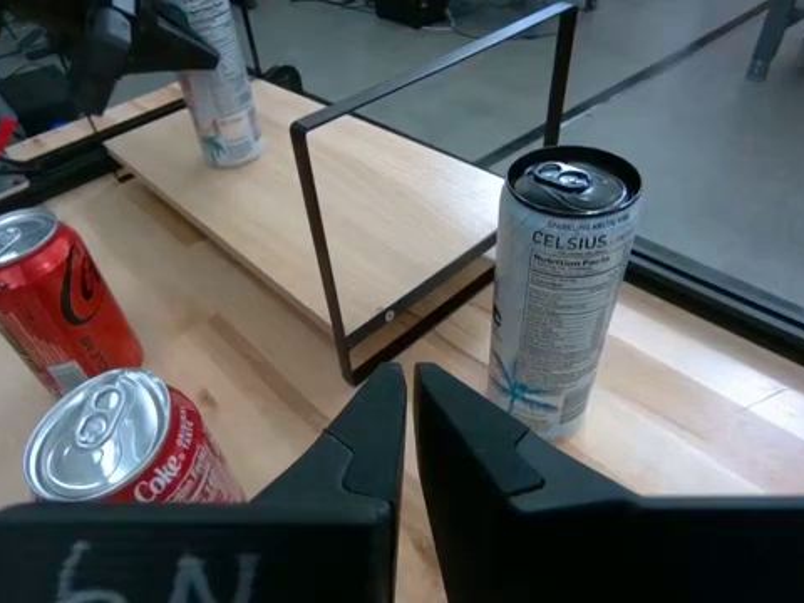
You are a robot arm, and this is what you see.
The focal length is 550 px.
From the viewpoint of someone looking back toward the camera, is the pale can at (572, 190) left of the red cola can at (121, 446)?
yes
Sweeping your gaze up the frame from its lower edge, which would you notice first, the pale can at (572, 190) or the red cola can at (121, 446)?
the red cola can
From the camera's angle, does the pale can at (572, 190) head right if it's pushed away from the red cola can at (121, 446)?
yes
